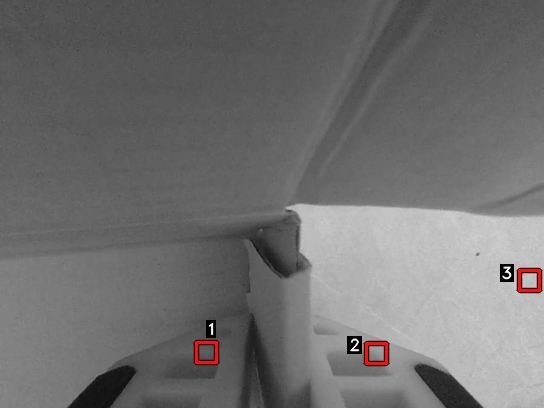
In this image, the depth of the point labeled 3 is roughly twelve centimetres.
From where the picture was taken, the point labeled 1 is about seven centimetres away.
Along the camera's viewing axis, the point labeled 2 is seven centimetres out.
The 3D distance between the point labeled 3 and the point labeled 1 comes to twelve centimetres.
